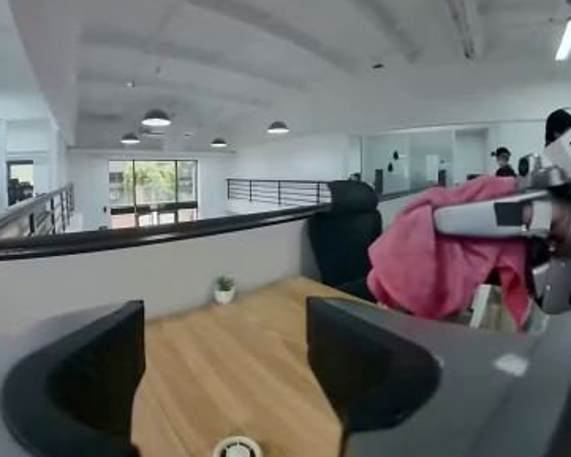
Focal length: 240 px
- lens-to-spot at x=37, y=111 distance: 2.69 m
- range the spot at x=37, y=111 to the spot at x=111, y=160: 2.81 m
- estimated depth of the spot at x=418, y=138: 5.21 m
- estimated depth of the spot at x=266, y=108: 6.53 m
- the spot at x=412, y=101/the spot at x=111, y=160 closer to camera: The spot at x=412, y=101
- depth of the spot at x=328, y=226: 1.13 m
